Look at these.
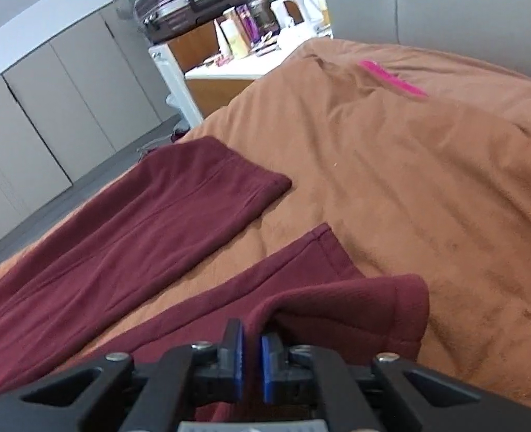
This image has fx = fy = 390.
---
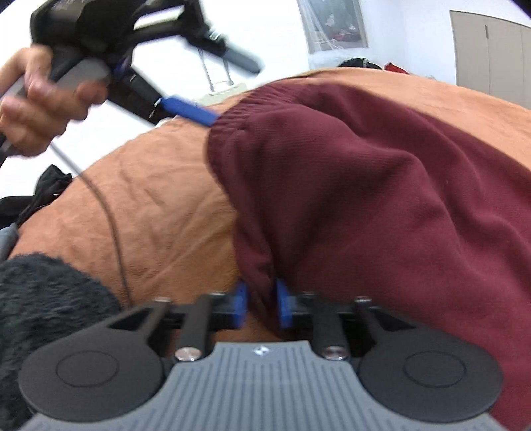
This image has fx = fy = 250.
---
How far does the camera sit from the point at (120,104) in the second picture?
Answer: 0.181 m
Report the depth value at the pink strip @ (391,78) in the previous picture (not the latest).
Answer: 0.503 m
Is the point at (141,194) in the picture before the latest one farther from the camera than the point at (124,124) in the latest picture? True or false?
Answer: False
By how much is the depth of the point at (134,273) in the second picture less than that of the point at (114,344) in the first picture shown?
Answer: 0.107 m
